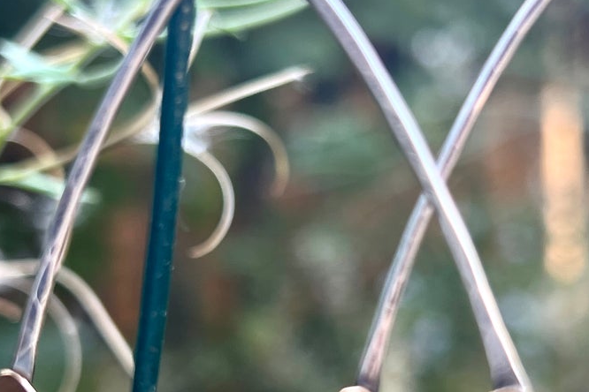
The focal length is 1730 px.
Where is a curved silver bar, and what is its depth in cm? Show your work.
Location: (372, 79)
Endpoints: (122, 64), (521, 365)
Size in the image = sqrt((521 - 122)^2 + (365 - 64)^2) = 500 px
Actual size: about 3.5 cm
Distance from the camera = focal length * actual size / size in the image = 1730 * 3.5 / 500 = 12.1 cm
